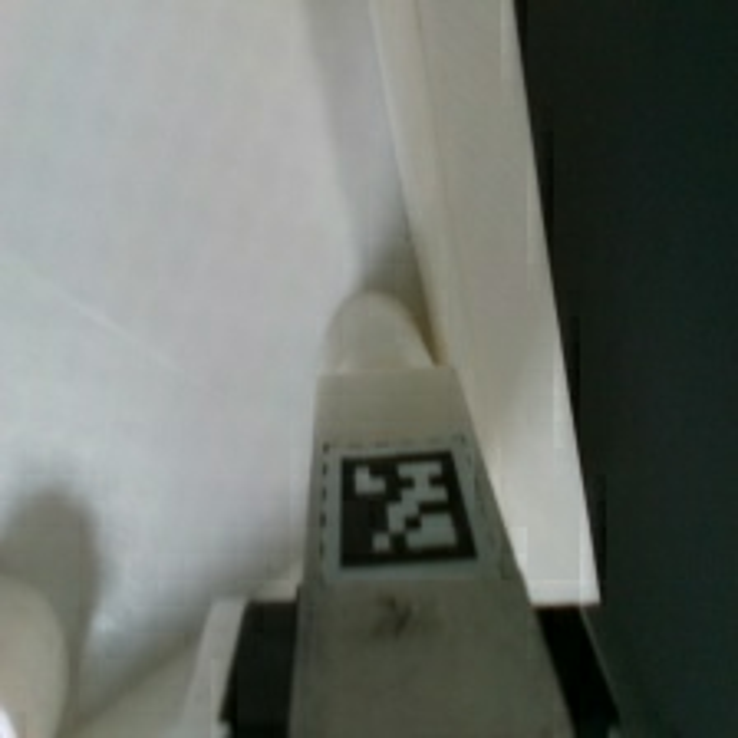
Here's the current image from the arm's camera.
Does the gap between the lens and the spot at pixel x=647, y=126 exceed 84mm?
yes

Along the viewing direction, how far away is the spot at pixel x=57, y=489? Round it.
Close to 14cm.

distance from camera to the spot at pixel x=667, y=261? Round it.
It's roughly 16cm from the lens.

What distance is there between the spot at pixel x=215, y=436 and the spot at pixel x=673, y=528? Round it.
I'd say 15cm.

